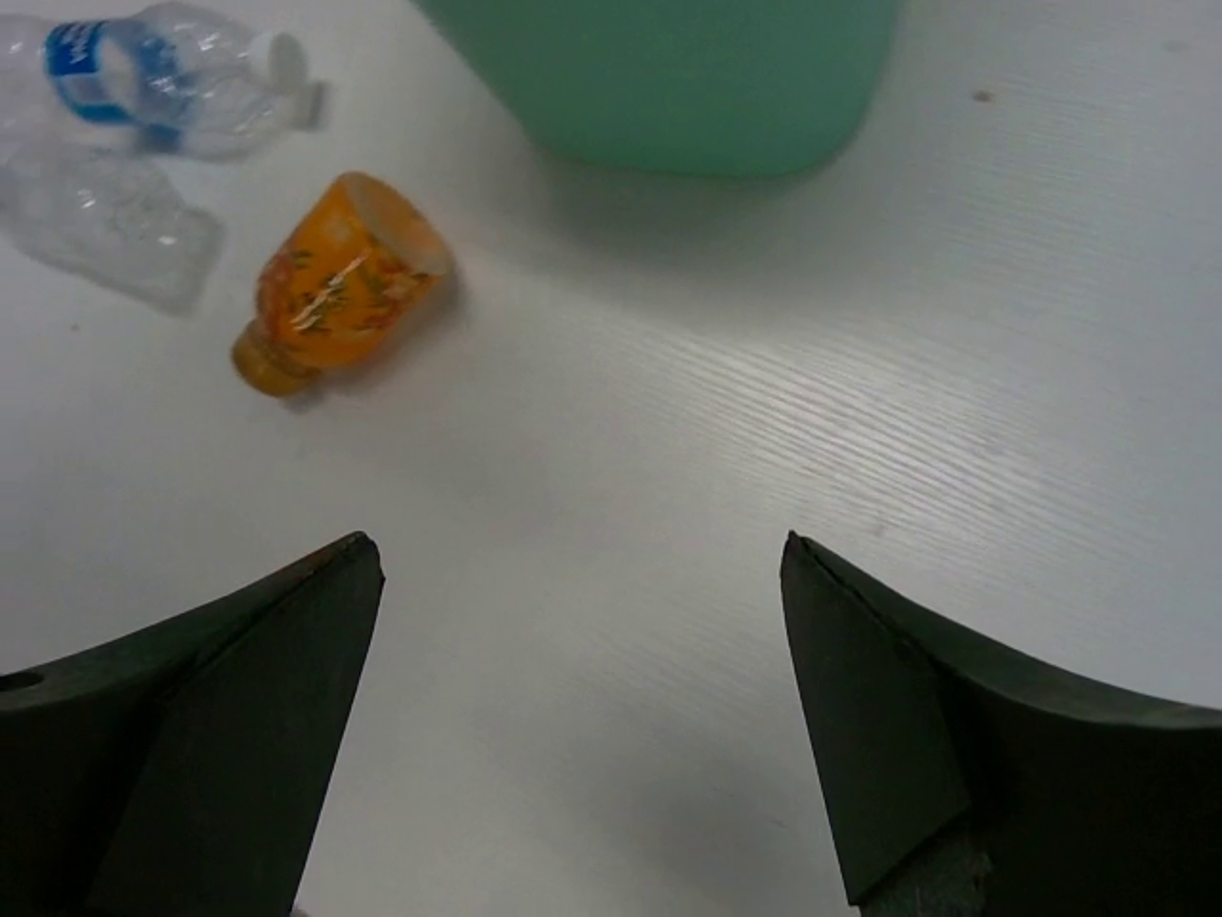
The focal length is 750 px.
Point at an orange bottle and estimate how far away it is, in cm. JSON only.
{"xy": [363, 258], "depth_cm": 33.3}
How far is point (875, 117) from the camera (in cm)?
33.7
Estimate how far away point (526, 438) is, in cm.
36.8
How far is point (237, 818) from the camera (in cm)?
9.3
